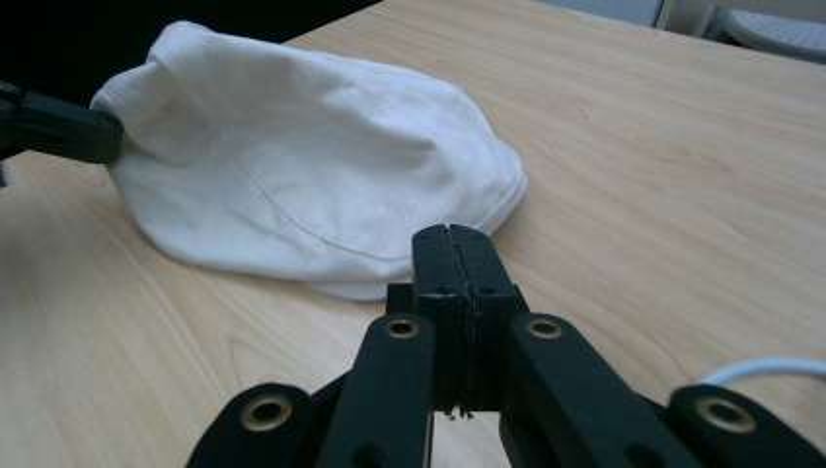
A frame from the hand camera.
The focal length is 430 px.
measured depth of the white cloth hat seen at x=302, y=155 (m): 0.224
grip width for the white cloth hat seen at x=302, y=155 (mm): 113
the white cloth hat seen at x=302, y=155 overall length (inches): 8.3
